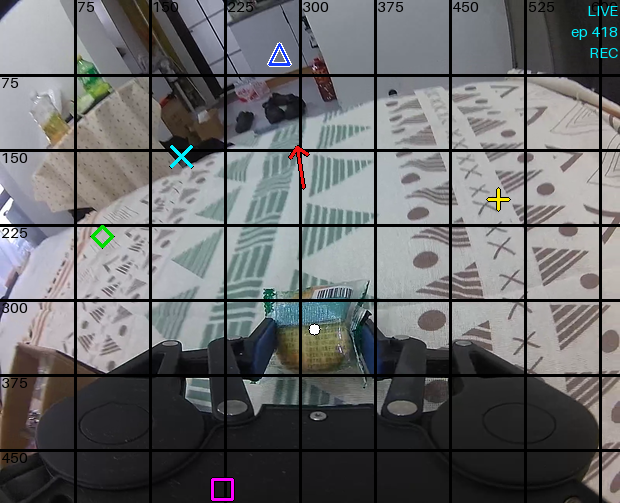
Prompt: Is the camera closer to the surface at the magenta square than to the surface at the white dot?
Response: Yes

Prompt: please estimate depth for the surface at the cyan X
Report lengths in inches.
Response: Roughly 49.2 in

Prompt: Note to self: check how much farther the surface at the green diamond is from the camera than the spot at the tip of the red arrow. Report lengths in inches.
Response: Roughly 5.2 in

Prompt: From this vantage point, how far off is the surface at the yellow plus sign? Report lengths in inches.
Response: Roughly 7.8 in

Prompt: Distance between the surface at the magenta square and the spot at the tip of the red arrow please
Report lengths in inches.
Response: Roughly 15.1 in

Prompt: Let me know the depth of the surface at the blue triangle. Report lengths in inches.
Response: Roughly 78.5 in

